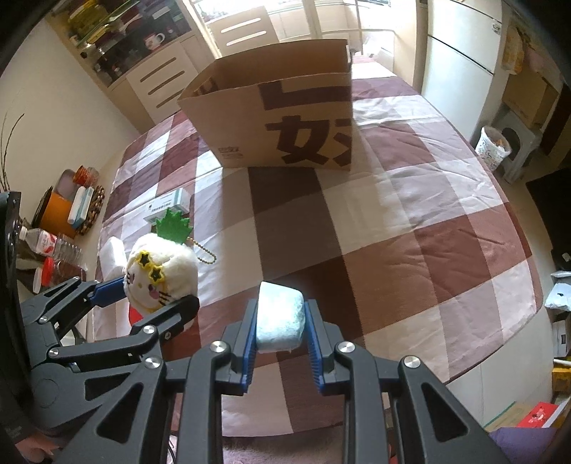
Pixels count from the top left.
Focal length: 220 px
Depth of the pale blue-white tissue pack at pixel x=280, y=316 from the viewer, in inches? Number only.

4.1

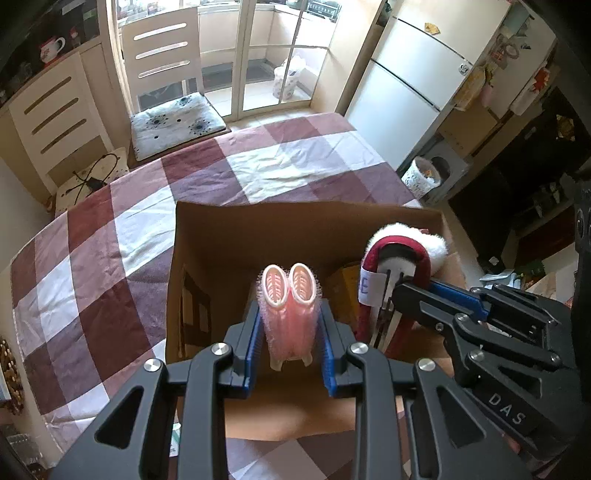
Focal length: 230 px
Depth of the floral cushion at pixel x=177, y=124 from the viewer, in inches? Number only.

30.0

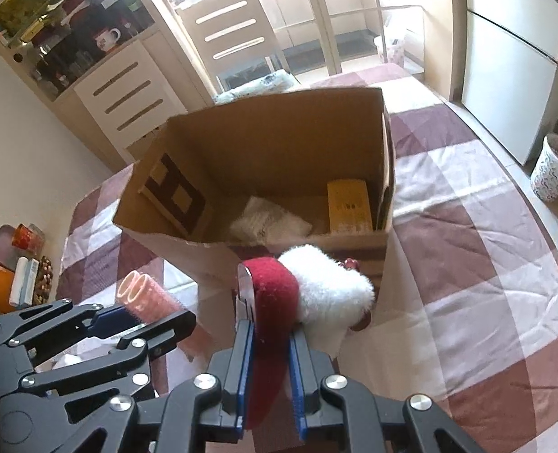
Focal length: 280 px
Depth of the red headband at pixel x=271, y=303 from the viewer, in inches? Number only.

4.2

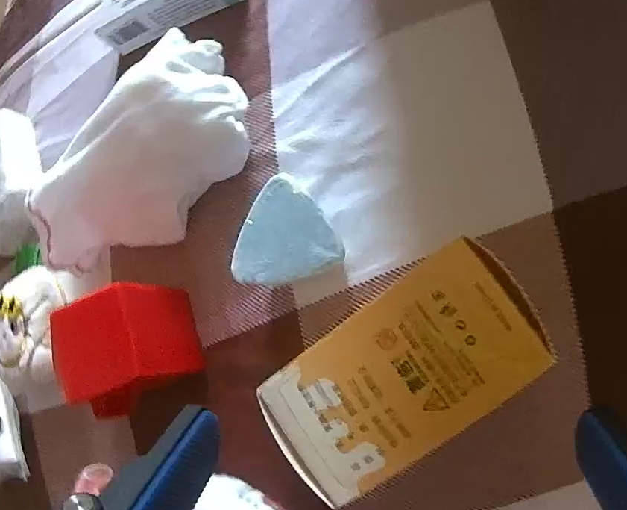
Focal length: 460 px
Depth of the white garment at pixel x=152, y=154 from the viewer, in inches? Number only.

7.3

